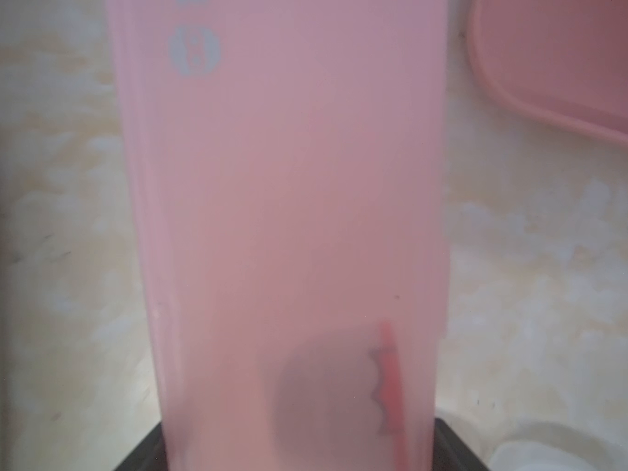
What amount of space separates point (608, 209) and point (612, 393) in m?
0.092

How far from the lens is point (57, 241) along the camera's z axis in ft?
0.496

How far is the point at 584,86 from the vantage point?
141 mm

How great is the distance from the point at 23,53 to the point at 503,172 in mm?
228

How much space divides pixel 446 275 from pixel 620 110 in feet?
0.324

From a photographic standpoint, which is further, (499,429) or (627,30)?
(499,429)

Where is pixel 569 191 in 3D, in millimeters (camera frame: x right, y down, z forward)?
(121, -19, 153)

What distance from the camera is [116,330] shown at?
0.158 meters

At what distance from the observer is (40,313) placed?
0.156m

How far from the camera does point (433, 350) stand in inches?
6.28

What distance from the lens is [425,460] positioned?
91mm

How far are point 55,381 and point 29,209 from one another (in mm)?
86

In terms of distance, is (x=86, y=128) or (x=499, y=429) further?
(x=499, y=429)

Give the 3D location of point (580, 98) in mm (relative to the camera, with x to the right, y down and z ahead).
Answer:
(116, -55, 142)

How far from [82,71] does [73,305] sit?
10.7 cm

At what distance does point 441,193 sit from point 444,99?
40 millimetres

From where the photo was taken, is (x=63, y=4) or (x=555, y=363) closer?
(x=63, y=4)

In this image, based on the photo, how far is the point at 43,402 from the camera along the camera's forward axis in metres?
0.162

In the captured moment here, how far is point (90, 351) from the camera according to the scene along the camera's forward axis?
159 millimetres

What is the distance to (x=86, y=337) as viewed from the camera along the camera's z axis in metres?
0.158

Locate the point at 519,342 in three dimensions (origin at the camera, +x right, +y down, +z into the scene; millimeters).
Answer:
(105, 52, 162)
